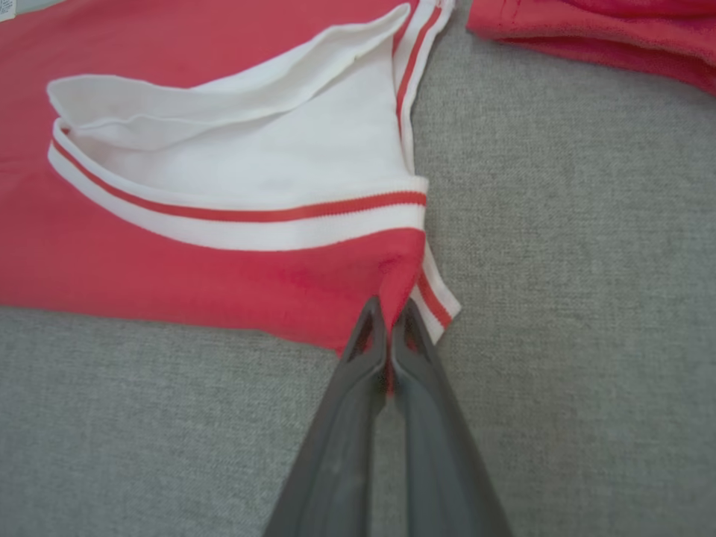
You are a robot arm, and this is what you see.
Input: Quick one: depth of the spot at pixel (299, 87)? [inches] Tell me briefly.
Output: 5.5 inches, roughly.
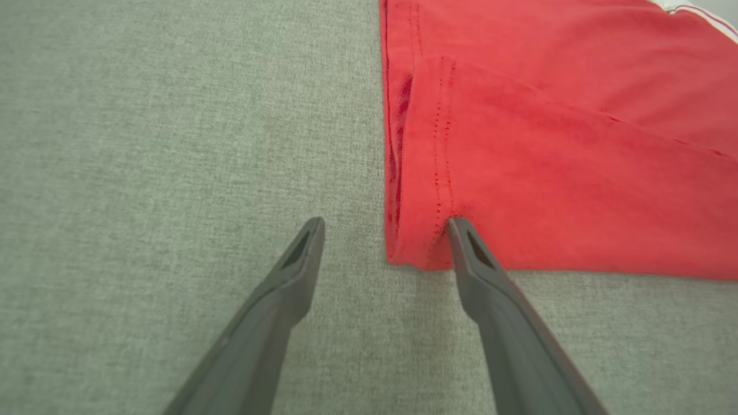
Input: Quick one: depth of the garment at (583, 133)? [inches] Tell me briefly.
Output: 5.6 inches, roughly.
